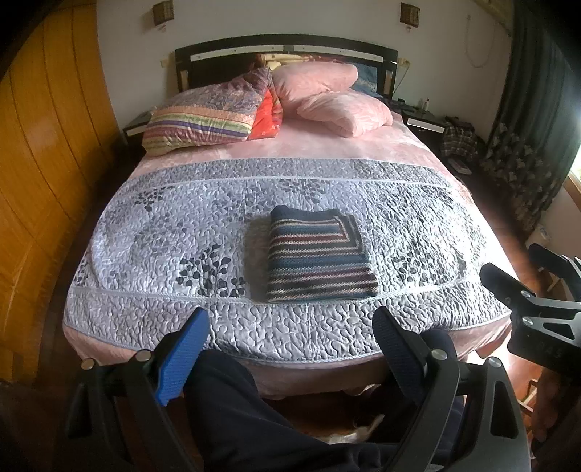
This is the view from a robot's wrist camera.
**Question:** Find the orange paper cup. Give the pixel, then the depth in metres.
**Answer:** No orange paper cup in this image.

**Question:** Could you figure out which of the grey quilt at (x=163, y=225) and the spot at pixel (x=228, y=314) is farther away?
**Answer:** The grey quilt at (x=163, y=225).

**Question:** what's the gap in depth from the spot at pixel (x=428, y=199) to the spot at pixel (x=389, y=98)
Answer in metres.
**Answer:** 0.80 m.

**Question:** distance camera the striped sweater
Answer in metres.
**Answer:** 0.57 m.

